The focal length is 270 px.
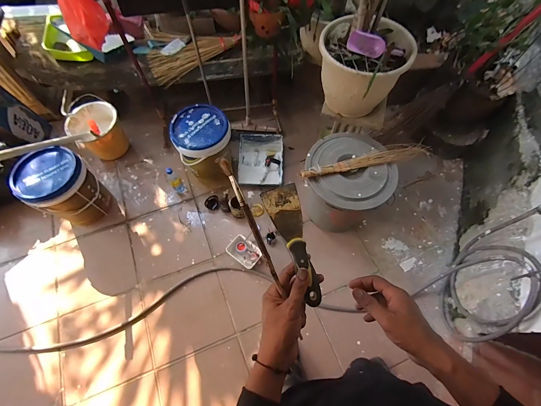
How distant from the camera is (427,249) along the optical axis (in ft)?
4.74

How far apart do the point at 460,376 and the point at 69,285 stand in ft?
5.31

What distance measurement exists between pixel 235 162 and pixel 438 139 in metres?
1.20

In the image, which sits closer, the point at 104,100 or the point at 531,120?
the point at 531,120

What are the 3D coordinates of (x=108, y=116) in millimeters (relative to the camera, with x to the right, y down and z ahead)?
(-928, -496, 1577)

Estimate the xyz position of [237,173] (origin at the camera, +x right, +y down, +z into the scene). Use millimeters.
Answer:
(-196, -177, 1635)

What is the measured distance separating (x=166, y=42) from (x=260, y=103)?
24.24 inches

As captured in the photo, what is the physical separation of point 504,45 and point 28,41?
2.31 m

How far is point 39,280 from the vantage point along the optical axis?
1.36 m

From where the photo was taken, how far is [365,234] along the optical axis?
1496mm

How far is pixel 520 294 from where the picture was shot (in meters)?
1.01

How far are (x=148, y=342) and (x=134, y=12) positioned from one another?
1.60 m

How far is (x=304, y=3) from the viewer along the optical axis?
122.8 cm

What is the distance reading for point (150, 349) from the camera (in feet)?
4.19

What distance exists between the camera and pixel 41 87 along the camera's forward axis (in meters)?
1.45

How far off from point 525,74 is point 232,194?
159.0 cm

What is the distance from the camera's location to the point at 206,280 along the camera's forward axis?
1.39 metres

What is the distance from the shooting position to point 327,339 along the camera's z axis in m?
1.28

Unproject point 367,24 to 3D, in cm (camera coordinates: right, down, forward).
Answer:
(37.7, -68.9, 106.1)

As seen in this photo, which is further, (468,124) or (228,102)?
(228,102)

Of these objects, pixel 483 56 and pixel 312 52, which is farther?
pixel 312 52

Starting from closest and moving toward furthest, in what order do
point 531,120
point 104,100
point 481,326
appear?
1. point 481,326
2. point 531,120
3. point 104,100

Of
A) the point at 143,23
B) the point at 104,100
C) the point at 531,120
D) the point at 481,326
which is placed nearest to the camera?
the point at 481,326
